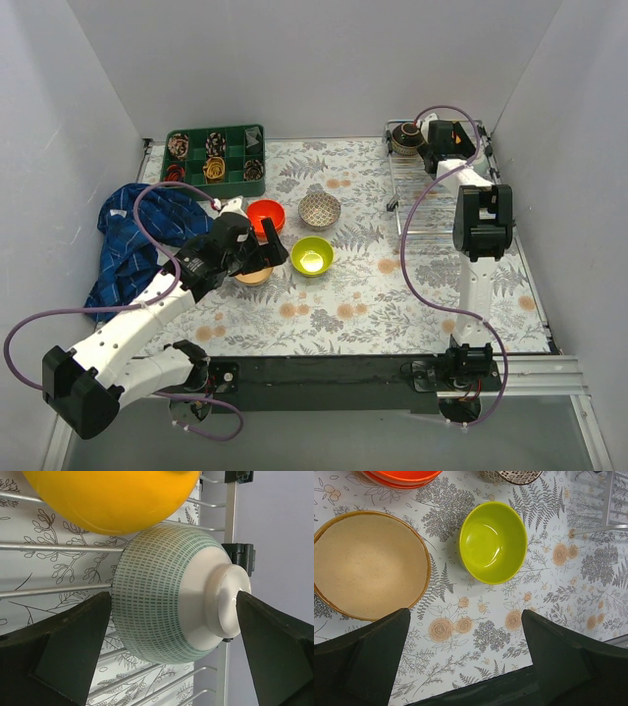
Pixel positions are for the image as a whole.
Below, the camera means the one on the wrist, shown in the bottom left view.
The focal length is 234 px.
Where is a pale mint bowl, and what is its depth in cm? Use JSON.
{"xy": [163, 611], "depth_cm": 13.5}
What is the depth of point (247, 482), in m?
0.211
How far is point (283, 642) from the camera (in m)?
0.084
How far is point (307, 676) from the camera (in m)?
0.069
